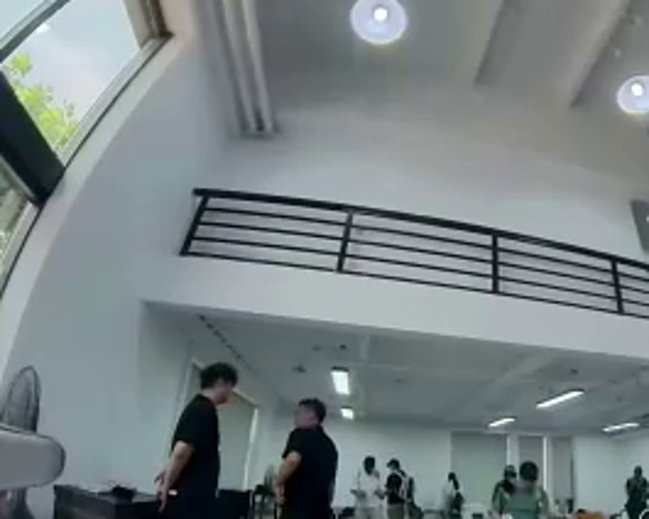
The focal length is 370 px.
Which one is less deep in the scene, the surface at (459, 84) or the surface at (108, 287)?
Answer: surface at (108, 287)
Can you tell how far the surface at (579, 224) is from the camera? (in centimeters) Roughly is fine. Just the number.
Answer: 396
How far is the surface at (540, 67) from where the picture was taken? (in centimeters) Roughly is fine. Just the number.
Answer: 452
how far is the surface at (608, 40) from the surface at (459, 84) in real life
(in centimeters) Roughly is fine. Just the number.
Answer: 220
How far from the surface at (108, 287) is the surface at (540, 67)? (in centimeters) Roughly is fine. Just the number.
Answer: 568
The surface at (446, 50) to the surface at (464, 28), how far? (in centimeters) Roughly is fine. Just the number.
Answer: 38
